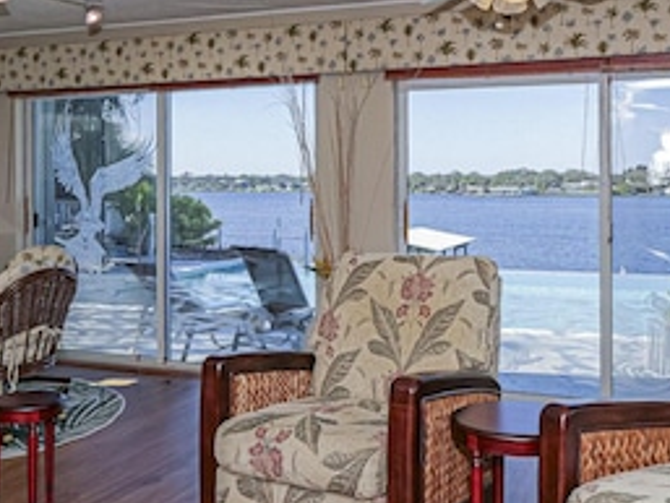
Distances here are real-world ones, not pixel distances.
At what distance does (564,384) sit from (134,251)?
313 centimetres

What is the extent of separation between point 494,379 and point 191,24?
380 cm

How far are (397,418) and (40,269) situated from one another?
2.77 m

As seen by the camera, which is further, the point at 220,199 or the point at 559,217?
the point at 220,199

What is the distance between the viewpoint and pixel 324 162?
5847 millimetres

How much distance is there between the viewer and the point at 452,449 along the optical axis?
3023 millimetres

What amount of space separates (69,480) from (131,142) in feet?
10.0

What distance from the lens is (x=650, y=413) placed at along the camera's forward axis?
2661 millimetres

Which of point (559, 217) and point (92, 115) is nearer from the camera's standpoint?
point (559, 217)

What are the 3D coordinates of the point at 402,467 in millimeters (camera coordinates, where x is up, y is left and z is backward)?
(-625, -198, -2781)

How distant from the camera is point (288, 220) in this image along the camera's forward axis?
6167mm

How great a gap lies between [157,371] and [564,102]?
3318 millimetres

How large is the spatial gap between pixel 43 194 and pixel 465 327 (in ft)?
15.1

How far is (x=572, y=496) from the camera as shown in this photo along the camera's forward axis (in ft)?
7.99

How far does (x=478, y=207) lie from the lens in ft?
18.4

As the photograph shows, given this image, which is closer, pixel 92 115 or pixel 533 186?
pixel 533 186

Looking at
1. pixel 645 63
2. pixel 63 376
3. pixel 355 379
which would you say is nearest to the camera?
pixel 355 379

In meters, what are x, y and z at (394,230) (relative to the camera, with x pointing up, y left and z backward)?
(0.14, -0.37, -5.69)

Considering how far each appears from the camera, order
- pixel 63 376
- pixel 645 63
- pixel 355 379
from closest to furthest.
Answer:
pixel 355 379, pixel 645 63, pixel 63 376

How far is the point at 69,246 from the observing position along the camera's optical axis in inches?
271

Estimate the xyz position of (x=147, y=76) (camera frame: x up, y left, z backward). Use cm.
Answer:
(121, 129, -626)

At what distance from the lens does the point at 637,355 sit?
5.32 meters

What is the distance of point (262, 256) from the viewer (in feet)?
20.1
